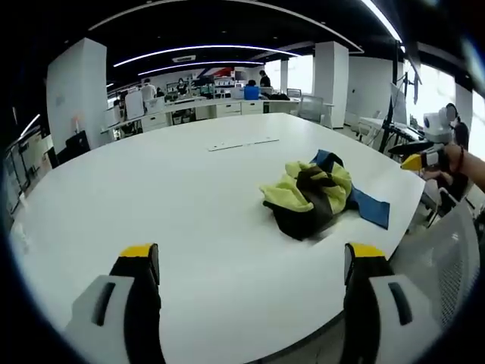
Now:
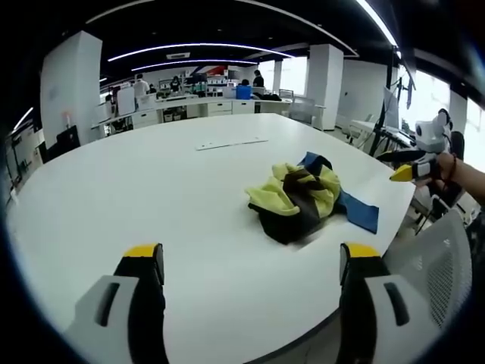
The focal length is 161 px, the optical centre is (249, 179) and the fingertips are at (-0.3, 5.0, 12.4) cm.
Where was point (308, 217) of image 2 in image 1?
[322, 213]
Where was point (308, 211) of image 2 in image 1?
[321, 208]
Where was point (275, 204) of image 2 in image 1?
[289, 201]
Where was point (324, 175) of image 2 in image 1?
[336, 172]
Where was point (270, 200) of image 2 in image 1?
[284, 197]
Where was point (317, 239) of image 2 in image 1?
[331, 235]
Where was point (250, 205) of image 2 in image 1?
[265, 202]
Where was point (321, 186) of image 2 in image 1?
[333, 183]
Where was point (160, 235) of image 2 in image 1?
[168, 235]
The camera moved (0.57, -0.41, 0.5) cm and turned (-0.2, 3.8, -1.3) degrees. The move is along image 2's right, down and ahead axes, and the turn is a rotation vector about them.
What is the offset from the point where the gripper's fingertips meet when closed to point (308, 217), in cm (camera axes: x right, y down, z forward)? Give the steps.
Match in image 1: (322, 213)
Lens distortion: small
Corrected for the turn = (322, 213) rotated by (0.2, -3.8, 1.3) degrees = (309, 213)
Disparity in y = 213 - 217 = -4 px, too small to triangulate
Depth ≈ 24.3 cm
Right of the camera ≈ 9.6 cm
Down from the camera ≈ 6.2 cm
Offset = (right, down, depth) - fingertips = (9.6, 6.2, 24.3) - (-0.3, 5.0, 12.4) = (9.9, 1.2, 11.9) cm
Is that point where the fingertips would close? no
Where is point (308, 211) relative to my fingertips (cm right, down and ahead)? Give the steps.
Match in image 1: (321, 208)
Lens distortion: small
Corrected for the turn = (321, 208) rotated by (0.2, -3.8, 1.3) degrees = (308, 208)
Disparity in y = 208 - 211 = -3 px, too small to triangulate
Depth ≈ 24.8 cm
Right of the camera ≈ 9.6 cm
Down from the camera ≈ 5.3 cm
Offset = (right, down, depth) - fingertips = (9.6, 5.3, 24.8) - (-0.3, 5.0, 12.4) = (9.9, 0.3, 12.4) cm
Is that point where the fingertips would close? no
